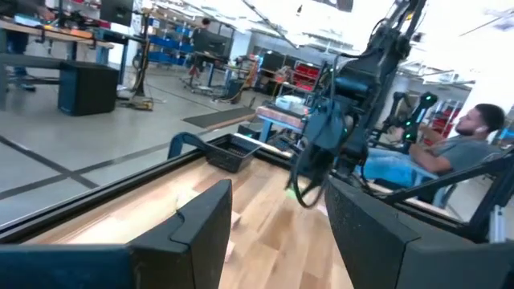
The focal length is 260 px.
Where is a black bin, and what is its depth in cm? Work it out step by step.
Location: (88, 79)
Endpoints: (86, 114), (90, 62)
Span in the image = √((90 − 86)² + (114 − 62)²) = 52 px
Physical span ≈ 57.2 cm
Distance = focal length × physical span ÷ span in the image = 260 × 57.2 ÷ 52 = 286.0 cm
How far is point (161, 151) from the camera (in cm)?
266.1
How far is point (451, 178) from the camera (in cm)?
63.3
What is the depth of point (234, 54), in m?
4.907
